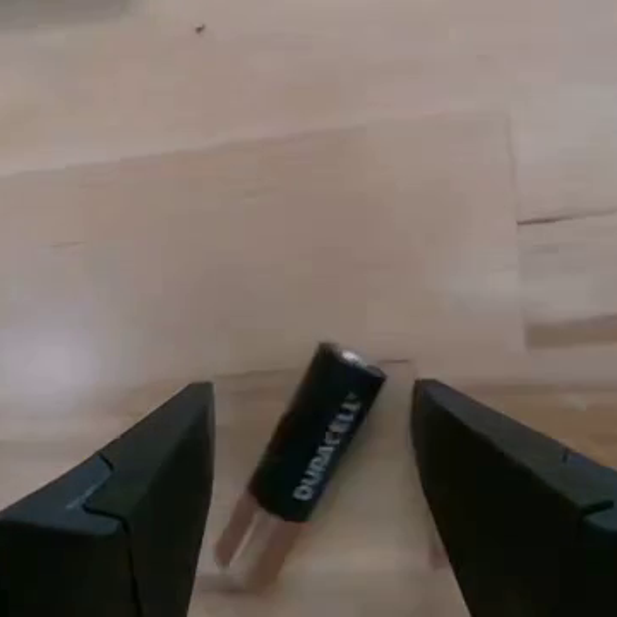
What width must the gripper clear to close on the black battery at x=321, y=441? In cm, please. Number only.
1.4
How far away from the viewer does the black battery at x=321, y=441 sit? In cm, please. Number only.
11.1
